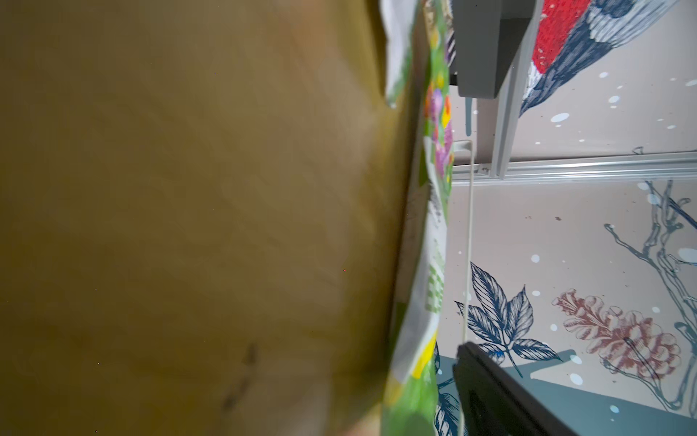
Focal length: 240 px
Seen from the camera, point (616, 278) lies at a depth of 18.6 in.
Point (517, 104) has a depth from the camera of 16.4 in.
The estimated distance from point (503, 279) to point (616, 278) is 7.4 in.
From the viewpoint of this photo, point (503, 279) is 21.9 in away.
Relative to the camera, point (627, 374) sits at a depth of 16.9 in.
